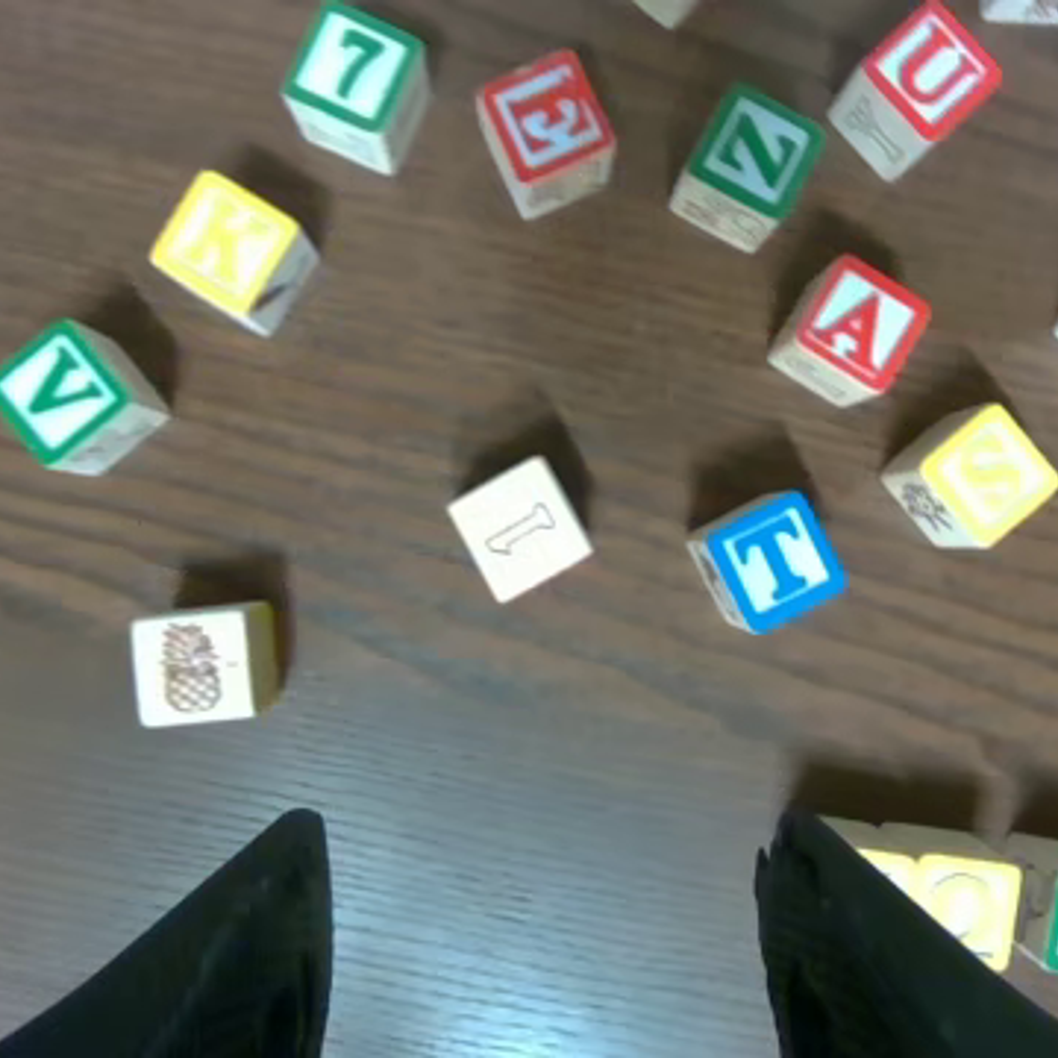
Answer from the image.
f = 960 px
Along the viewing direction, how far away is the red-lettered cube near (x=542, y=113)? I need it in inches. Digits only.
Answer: 10.2
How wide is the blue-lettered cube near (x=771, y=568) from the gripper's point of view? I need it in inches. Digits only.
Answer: 1.3
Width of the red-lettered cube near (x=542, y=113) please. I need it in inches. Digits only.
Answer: 1.3
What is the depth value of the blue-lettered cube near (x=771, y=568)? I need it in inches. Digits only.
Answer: 10.3
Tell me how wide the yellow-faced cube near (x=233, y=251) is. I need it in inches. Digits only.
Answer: 1.5
